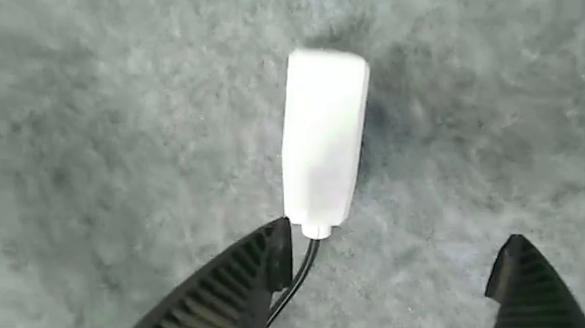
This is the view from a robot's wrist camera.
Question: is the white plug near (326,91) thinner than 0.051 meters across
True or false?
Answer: True.

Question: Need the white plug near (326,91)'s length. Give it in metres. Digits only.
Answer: 0.056

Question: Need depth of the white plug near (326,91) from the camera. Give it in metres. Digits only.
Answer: 0.123

